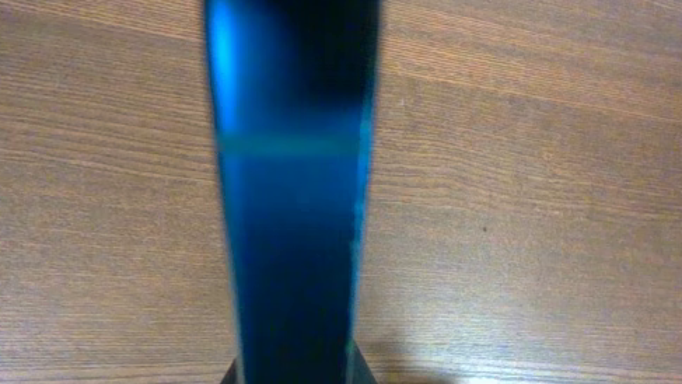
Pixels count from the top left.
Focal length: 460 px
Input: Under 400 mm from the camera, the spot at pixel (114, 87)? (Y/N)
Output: Y.
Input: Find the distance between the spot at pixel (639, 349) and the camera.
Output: ~461 mm.
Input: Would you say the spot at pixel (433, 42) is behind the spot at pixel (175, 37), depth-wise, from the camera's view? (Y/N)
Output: Y.
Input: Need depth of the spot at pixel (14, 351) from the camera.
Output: ~303 mm.
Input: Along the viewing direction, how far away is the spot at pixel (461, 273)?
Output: ~403 mm.
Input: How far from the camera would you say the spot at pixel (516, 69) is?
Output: ~414 mm.
